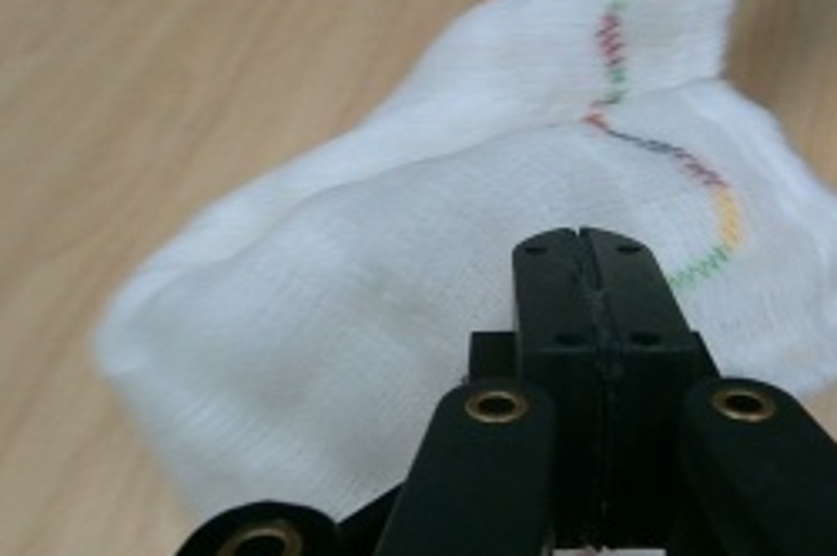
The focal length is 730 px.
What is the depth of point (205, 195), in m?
0.212
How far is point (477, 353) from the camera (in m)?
0.096
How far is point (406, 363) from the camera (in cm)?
13.4
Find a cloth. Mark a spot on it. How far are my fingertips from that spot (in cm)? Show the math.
Where the fingertips would meet: pixel (590, 324), depth ≈ 11.2 cm
Cloth: pixel (252, 356), depth ≈ 13.6 cm
Ahead = object depth − fingertip depth = 13.6 − 11.2 = 2.4 cm
Right of the fingertips ≈ -6.1 cm
Down from the fingertips ≈ 0.6 cm
Total distance = √(ahead² + right² + down²) = √(2.4² + (-6.1)² + 0.6²) = 6.6 cm
